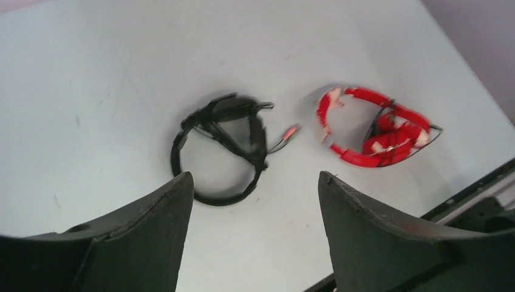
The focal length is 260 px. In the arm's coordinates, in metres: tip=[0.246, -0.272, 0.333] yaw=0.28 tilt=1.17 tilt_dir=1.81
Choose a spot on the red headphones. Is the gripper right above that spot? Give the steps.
Red headphones: pixel (399, 131)
Where the gripper would land: (237, 209)
Gap right in the image ≈ 0.263 m
Gap up in the image ≈ 0.122 m
Image right, in the arm's axes = (cos(yaw), sin(yaw)) = (cos(0.28), sin(0.28)) = (0.961, 0.276)
Image up, in the arm's axes = (-sin(yaw), cos(yaw)) = (-0.276, 0.961)
Move = gap right × image right + gap up × image up = 0.263 × (0.961, 0.276) + 0.122 × (-0.276, 0.961) = (0.219, 0.190) m
New position = tip + move = (0.246, -0.272) + (0.219, 0.190) = (0.465, -0.082) m
Length of the move = √(0.219² + 0.190²) = 0.290 m
Lined up (within 0.02 m)? 0.290 ≥ 0.02, so no
